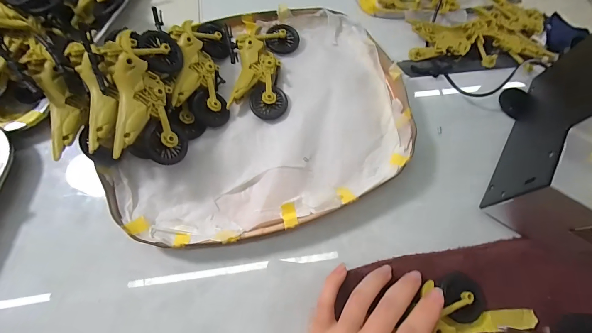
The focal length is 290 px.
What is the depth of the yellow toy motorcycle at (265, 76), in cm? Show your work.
Edges: (281, 24), (264, 120)
Real size ≈ 10.5 cm
Apparent size = sqrt((281 - 264)^2 + (120 - 24)^2) = 97 px
Depth = focal length * real size / apparent size = 290 * 10.5 / 97 = 31.4 cm
